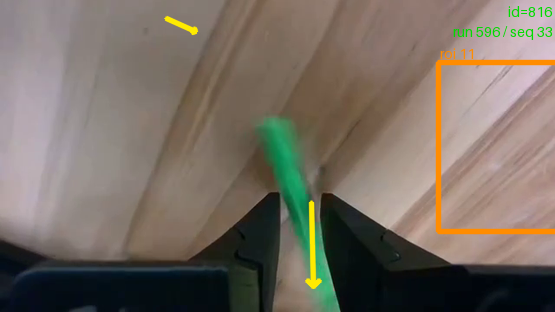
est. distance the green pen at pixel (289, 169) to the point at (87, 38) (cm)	8
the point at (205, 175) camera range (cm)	11
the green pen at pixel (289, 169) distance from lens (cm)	11
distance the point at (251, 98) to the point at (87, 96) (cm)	6
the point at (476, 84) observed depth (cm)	9
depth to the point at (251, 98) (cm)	10
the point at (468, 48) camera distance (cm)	9
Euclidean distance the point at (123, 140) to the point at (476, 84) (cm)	13
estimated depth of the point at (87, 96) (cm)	10
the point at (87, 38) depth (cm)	9
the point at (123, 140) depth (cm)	11
